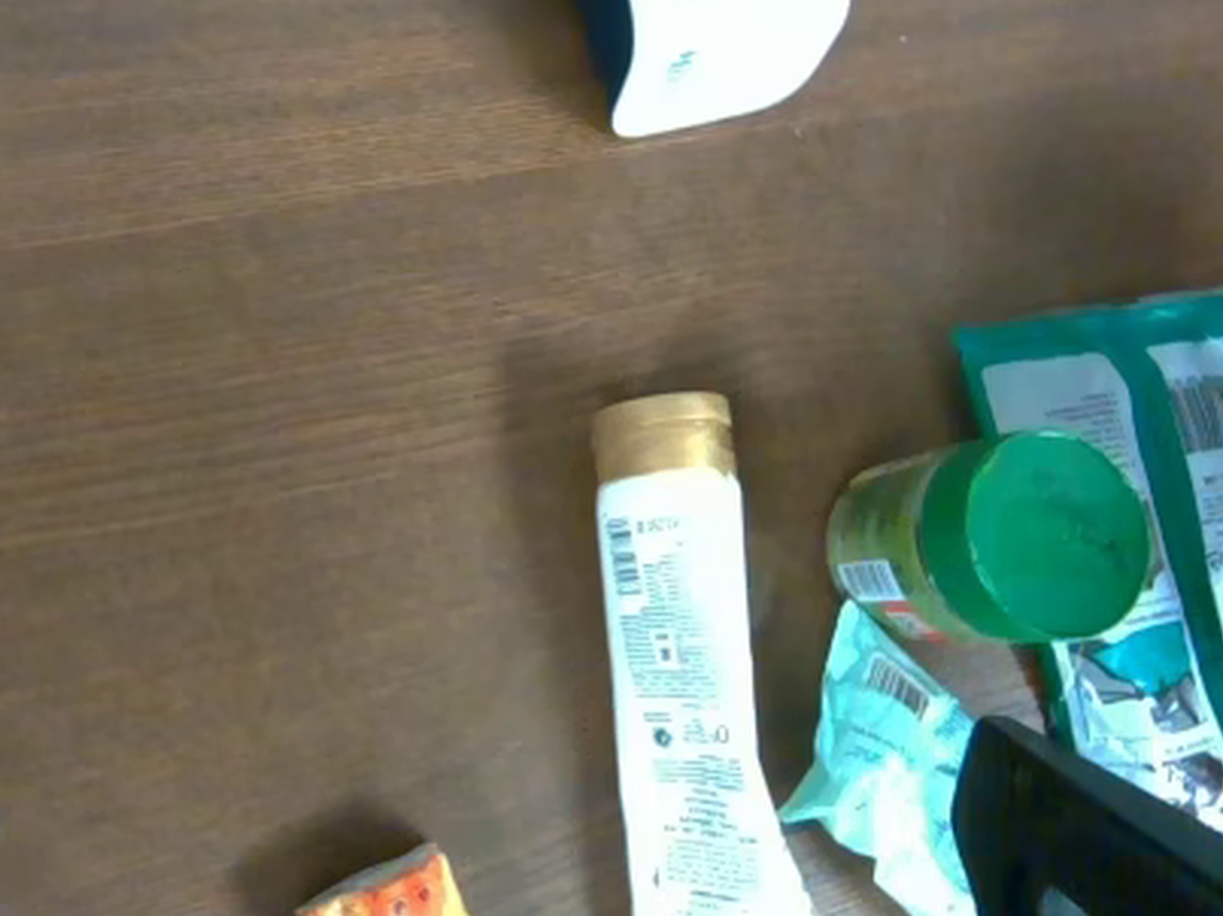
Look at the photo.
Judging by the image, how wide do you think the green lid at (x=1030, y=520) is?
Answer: 7.1 centimetres.
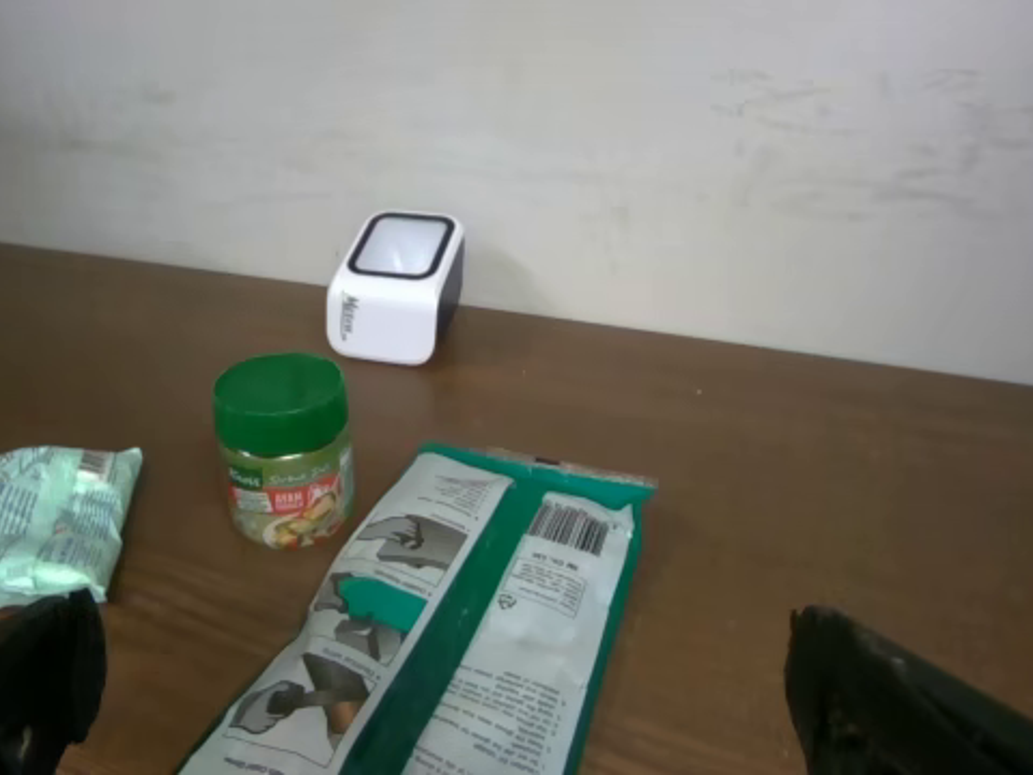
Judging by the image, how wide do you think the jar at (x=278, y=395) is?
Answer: 6.2 centimetres.
